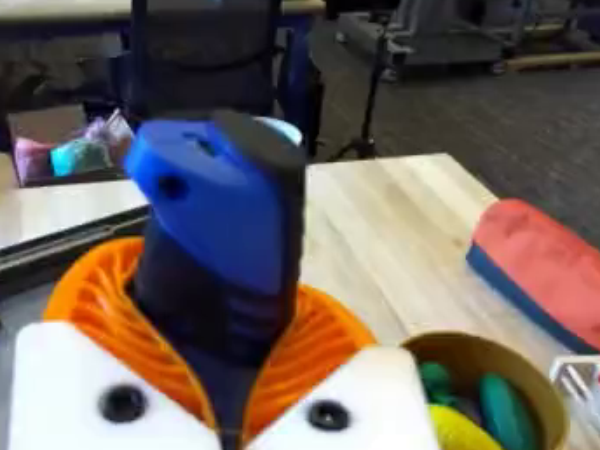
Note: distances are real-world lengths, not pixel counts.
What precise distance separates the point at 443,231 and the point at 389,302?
189mm

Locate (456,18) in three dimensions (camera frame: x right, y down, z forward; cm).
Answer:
(105.9, -142.6, 459.3)

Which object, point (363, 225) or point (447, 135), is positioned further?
point (447, 135)

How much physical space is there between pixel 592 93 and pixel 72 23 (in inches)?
132.62

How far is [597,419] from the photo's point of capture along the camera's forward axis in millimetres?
604

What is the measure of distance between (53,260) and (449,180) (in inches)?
32.88

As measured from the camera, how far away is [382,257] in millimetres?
835

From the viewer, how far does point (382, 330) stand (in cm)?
71.6

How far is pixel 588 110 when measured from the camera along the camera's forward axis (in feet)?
13.093

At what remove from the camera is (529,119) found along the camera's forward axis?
3.809 m

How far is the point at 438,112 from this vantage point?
3.770 m

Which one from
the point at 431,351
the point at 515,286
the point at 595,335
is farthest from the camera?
the point at 515,286

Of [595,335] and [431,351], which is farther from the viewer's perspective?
[595,335]

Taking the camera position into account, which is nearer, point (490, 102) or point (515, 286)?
point (515, 286)

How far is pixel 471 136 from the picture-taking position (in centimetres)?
352.9

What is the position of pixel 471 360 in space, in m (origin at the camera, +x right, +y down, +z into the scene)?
(0.149, 0.120, 0.583)

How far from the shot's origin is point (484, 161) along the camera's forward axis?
329.7 centimetres

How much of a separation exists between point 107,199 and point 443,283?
0.468 meters

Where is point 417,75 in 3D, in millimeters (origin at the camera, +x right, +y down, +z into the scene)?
(743, -959, 4250)

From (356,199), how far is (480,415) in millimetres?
448

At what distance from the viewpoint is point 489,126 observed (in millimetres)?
3663

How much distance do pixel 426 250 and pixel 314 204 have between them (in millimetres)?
169

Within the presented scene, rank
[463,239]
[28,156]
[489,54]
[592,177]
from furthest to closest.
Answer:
1. [489,54]
2. [592,177]
3. [28,156]
4. [463,239]
